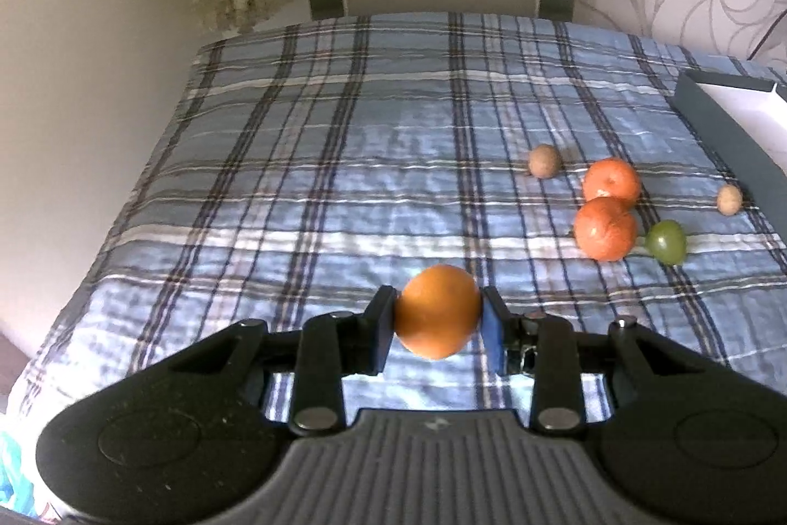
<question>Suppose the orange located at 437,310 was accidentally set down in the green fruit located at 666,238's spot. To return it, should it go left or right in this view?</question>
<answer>left</answer>
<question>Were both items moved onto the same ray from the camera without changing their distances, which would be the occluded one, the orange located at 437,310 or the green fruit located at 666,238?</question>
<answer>the green fruit</answer>
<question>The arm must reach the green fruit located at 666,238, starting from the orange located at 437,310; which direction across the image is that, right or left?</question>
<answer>right</answer>
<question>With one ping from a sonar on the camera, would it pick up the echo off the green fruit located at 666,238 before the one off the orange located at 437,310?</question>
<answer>no</answer>
